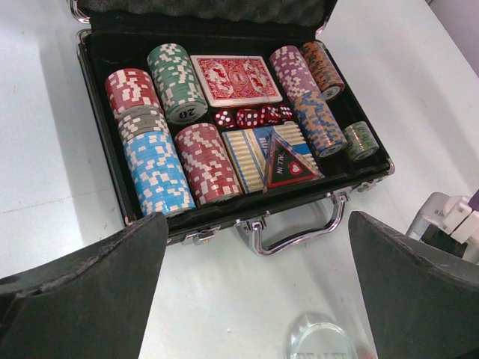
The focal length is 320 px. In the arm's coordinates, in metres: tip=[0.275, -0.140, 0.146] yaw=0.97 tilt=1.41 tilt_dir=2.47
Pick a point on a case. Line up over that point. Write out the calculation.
Case: at (218, 28)
Where the gripper would land: (189, 280)
Offset right in the image ≈ -0.005 m, after correcting for the viewing angle (in raw pixels, the point is right of the landing spot)
Offset up in the image ≈ 0.260 m
Image right, in the arm's axes = (cos(yaw), sin(yaw)) = (cos(0.97), sin(0.97)) = (0.565, 0.825)
Image up, in the arm's axes = (-sin(yaw), cos(yaw)) = (-0.825, 0.565)
Move = offset right × image right + offset up × image up = -0.005 × (0.565, 0.825) + 0.260 × (-0.825, 0.565) = (-0.217, 0.143) m
Target = tip + move = (0.275, -0.140) + (-0.217, 0.143) = (0.058, 0.003) m
Length of the move = √((-0.217)² + 0.143²) = 0.260 m
Lined up before the move (within 0.02 m)? 0.260 ≥ 0.02, so no
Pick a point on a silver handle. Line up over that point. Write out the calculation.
Silver handle: at (254, 226)
Where the gripper would land: (189, 280)
Offset right in the image ≈ 0.044 m
Offset up in the image ≈ 0.044 m
Image right, in the arm's axes = (cos(yaw), sin(yaw)) = (cos(0.97), sin(0.97)) = (0.565, 0.825)
Image up, in the arm's axes = (-sin(yaw), cos(yaw)) = (-0.825, 0.565)
Move = offset right × image right + offset up × image up = 0.044 × (0.565, 0.825) + 0.044 × (-0.825, 0.565) = (-0.011, 0.061) m
Target = tip + move = (0.275, -0.140) + (-0.011, 0.061) = (0.264, -0.079) m
Length of the move = √((-0.011)² + 0.061²) = 0.062 m
Lined up before the move (within 0.02 m)? 0.062 ≥ 0.02, so no
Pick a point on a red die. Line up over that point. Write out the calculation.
Red die: at (223, 119)
Where the gripper would land: (189, 280)
Offset right in the image ≈ 0.012 m
Offset up in the image ≈ 0.152 m
Image right, in the arm's axes = (cos(yaw), sin(yaw)) = (cos(0.97), sin(0.97)) = (0.565, 0.825)
Image up, in the arm's axes = (-sin(yaw), cos(yaw)) = (-0.825, 0.565)
Move = offset right × image right + offset up × image up = 0.012 × (0.565, 0.825) + 0.152 × (-0.825, 0.565) = (-0.119, 0.096) m
Target = tip + move = (0.275, -0.140) + (-0.119, 0.096) = (0.156, -0.044) m
Length of the move = √((-0.119)² + 0.096²) = 0.153 m
Lined up before the move (within 0.02 m)? 0.153 ≥ 0.02, so no
